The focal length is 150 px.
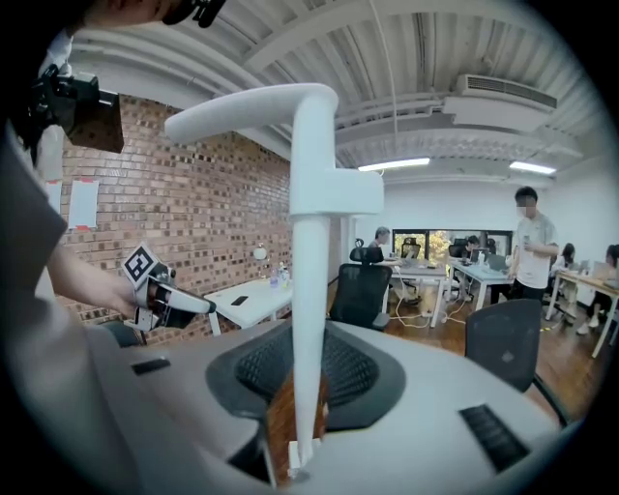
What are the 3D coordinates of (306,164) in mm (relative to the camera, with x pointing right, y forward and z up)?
(-1, 66, 40)

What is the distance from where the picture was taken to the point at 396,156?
263.5cm

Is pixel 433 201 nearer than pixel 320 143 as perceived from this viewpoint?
No

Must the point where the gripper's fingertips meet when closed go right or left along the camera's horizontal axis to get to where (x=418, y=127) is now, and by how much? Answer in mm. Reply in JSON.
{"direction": "right", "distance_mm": 1451}

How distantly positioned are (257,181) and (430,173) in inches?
127.90

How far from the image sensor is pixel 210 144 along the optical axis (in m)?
1.032

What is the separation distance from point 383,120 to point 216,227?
7.574 ft

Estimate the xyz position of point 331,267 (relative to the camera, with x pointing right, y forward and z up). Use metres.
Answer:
(0.535, 3.461, -0.512)

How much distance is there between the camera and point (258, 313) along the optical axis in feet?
2.856

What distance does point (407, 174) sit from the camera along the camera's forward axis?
8.246ft

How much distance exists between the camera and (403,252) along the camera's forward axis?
2860 millimetres

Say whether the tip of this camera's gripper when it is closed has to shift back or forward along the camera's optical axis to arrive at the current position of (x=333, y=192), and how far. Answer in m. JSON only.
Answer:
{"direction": "back", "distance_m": 0.039}

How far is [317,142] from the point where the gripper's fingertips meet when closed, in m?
0.114

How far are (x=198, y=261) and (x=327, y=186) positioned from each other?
4.531ft

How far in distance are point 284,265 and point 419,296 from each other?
2.608 meters

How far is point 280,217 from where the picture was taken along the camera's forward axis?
6.359 feet

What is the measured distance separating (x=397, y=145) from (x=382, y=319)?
122.75 inches

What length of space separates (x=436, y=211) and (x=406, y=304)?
2364 mm

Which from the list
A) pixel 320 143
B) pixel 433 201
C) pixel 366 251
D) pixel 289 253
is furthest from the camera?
pixel 433 201

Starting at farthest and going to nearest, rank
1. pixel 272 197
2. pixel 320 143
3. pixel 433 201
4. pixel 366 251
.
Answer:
pixel 433 201
pixel 272 197
pixel 366 251
pixel 320 143

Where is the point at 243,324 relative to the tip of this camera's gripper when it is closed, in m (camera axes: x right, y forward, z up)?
(-0.397, 0.681, -0.428)

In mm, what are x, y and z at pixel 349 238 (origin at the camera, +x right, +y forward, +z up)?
(1060, 3718, 205)

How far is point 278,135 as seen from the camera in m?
1.772

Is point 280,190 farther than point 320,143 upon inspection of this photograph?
Yes

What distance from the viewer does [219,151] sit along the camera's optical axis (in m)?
1.121

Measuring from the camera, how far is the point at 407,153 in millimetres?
2437

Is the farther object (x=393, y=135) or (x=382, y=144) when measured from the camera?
(x=382, y=144)
